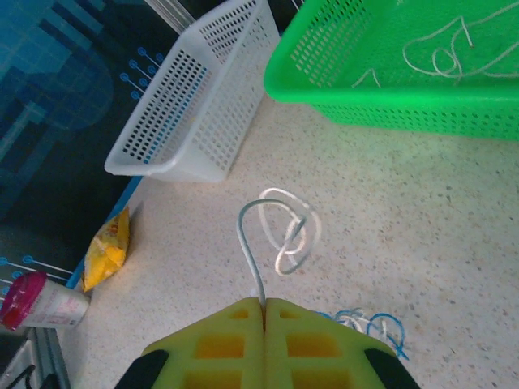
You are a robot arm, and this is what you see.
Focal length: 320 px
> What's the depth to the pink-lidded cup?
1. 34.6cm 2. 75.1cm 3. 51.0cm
3
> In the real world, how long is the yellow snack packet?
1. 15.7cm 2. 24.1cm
1
